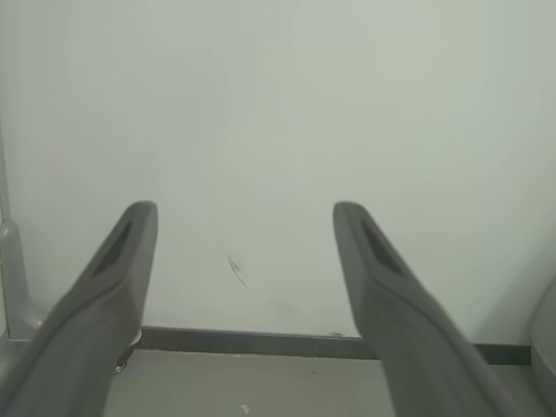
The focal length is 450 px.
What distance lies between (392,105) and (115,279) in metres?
0.574

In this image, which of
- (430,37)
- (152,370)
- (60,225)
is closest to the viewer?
(430,37)

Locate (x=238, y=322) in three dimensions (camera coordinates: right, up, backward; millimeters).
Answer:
(-65, -188, -767)

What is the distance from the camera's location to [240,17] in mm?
535

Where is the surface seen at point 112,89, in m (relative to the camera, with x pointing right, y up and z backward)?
(-0.215, 0.153, -0.562)

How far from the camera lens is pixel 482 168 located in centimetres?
66.7

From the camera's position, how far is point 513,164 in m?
0.668

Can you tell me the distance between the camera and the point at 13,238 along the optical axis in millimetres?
610

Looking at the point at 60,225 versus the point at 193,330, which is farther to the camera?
the point at 193,330

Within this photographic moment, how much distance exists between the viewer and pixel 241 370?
763 millimetres

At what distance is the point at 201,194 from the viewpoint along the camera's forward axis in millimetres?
648

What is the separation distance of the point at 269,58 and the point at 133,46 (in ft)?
0.570

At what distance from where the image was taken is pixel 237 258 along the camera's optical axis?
70.6cm

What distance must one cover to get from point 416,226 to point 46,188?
55.0 centimetres

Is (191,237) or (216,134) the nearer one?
(216,134)

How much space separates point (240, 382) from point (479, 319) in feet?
1.374

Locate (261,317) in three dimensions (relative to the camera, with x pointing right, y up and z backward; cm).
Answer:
(-2.7, -17.9, -76.6)

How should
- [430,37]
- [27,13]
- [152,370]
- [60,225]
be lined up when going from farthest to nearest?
1. [152,370]
2. [60,225]
3. [430,37]
4. [27,13]

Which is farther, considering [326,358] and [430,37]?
[326,358]

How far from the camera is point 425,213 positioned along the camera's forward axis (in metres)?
0.697

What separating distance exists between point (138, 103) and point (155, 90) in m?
0.030

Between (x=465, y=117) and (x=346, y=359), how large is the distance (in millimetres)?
455

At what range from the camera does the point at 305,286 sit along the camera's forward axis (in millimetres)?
744
